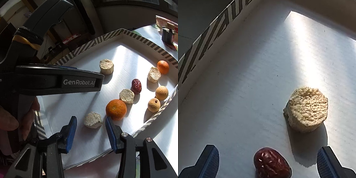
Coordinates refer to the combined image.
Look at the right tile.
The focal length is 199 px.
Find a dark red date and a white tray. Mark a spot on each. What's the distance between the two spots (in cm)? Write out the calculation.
Dark red date: at (271, 166), depth ≈ 11.9 cm
White tray: at (237, 98), depth ≈ 15.0 cm
Offset in the image plane ≈ 5.0 cm
Depth offset = 15.0 − 11.9 = 3.1 cm
Distance = √(offset in the image plane² + depth offset²) = √(5.0² + 3.1²) = 5.9 cm
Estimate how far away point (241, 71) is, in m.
0.16
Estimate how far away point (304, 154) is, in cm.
14.1
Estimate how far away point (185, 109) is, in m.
0.14
